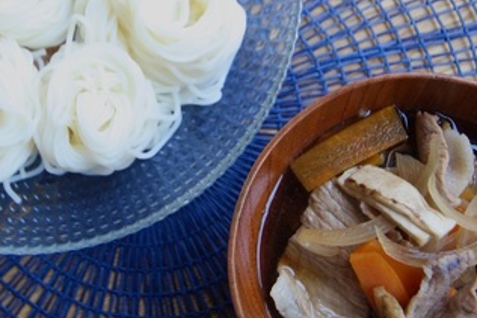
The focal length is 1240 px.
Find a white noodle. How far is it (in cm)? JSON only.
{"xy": [169, 21], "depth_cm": 42.7}
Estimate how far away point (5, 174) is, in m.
0.428
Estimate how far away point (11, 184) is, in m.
0.437
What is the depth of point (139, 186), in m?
0.435
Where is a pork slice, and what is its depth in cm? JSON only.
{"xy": [319, 294], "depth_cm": 41.7}
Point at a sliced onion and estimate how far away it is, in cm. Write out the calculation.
Position in the image: (343, 234)
Edge pixels: (296, 240), (393, 226)
Size in pixels = √((393 - 296)² + (240 - 226)²) = 98 px
Physical size ≈ 3.2 cm
Distance from the camera = focal length × physical size / size in pixels = 1240 × 3.2 / 98 = 40.5 cm
